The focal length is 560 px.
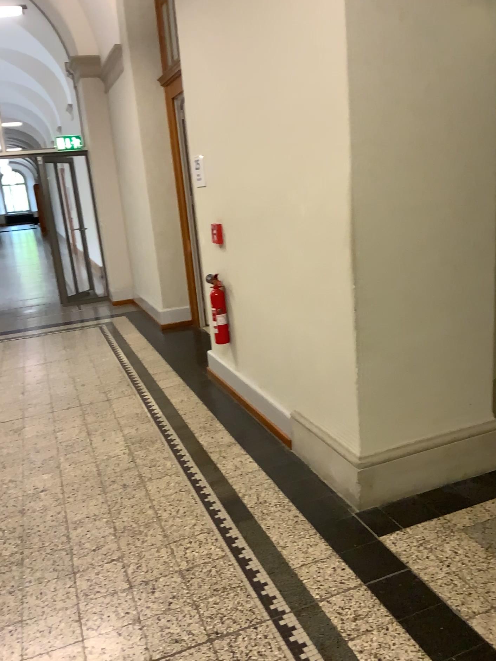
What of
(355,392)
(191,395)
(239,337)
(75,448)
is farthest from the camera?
(191,395)

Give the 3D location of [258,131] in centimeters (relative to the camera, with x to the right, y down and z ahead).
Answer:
(5, -107, 300)

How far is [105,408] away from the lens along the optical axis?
411 centimetres

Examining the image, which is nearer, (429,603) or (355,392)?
(429,603)

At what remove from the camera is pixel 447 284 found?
2.57m

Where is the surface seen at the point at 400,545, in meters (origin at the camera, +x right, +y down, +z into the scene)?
(0.63, 0.88, 2.31)

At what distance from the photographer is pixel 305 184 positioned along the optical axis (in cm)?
260

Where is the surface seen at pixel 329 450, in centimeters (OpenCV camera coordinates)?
(40, 60, 279)

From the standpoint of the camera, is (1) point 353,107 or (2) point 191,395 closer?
(1) point 353,107

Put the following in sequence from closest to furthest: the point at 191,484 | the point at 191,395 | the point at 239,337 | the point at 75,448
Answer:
1. the point at 191,484
2. the point at 75,448
3. the point at 239,337
4. the point at 191,395

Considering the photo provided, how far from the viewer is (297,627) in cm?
192

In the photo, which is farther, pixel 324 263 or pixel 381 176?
pixel 324 263

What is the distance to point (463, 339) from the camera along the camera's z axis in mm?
2667

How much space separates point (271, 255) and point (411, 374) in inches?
40.5

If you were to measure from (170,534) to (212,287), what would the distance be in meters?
1.94

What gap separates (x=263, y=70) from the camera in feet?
9.23

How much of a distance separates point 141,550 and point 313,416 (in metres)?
1.07

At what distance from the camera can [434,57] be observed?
2300 millimetres

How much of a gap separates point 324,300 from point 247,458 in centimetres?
109

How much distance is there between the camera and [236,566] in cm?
227

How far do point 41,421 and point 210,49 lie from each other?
2739 mm

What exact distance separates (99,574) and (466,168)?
2.34m

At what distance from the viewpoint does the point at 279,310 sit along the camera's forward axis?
3151 mm
